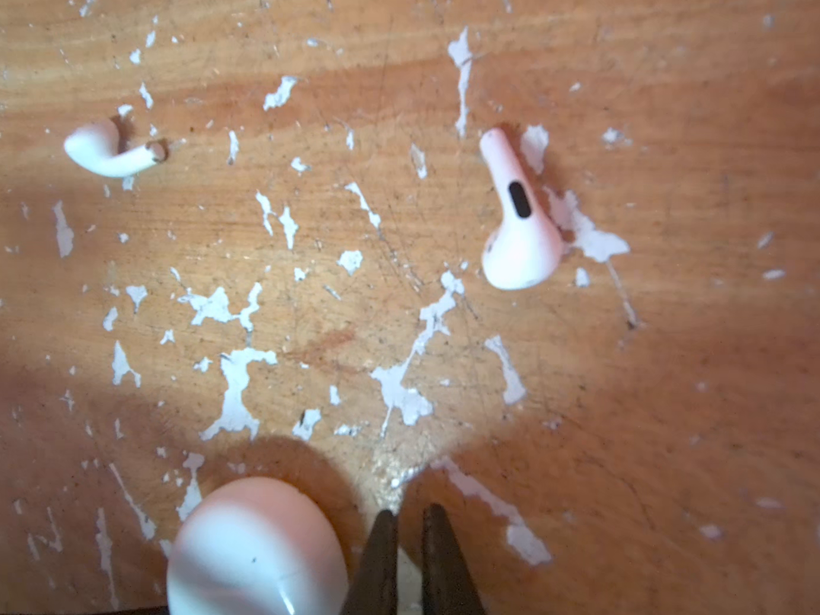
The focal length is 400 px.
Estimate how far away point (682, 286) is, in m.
0.08
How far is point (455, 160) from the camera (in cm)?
9.6
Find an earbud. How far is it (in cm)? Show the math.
Location: (95, 142)
Endpoints: (72, 133), (148, 167)
Apparent size = √((148 − 72)² + (167 − 133)²) = 83 px
Physical size ≈ 2.5 cm
Distance from the camera = focal length × physical size ÷ apparent size = 400 × 2.5 ÷ 83 = 12.0 cm
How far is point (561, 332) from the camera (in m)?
0.09
